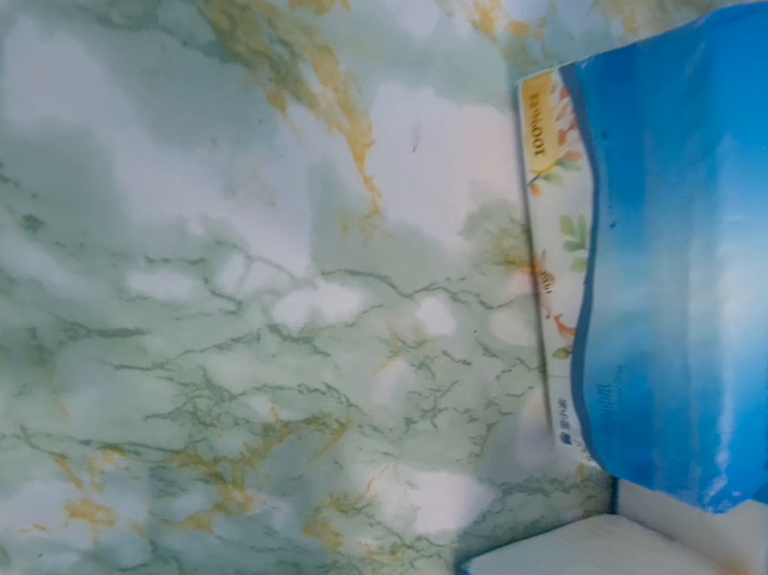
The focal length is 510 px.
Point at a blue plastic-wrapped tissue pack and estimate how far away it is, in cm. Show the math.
Pixel: (703, 142)
Edge pixels: (699, 20), (745, 499)
Apparent span = √((745 − 699)² + (499 − 20)²) = 481 px
True span ≈ 13.2 cm
Depth = focal length × true span ÷ apparent span = 510 × 13.2 ÷ 481 = 14.0 cm
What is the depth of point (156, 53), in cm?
12.6
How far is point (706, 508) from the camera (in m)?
0.164
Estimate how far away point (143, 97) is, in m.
0.126
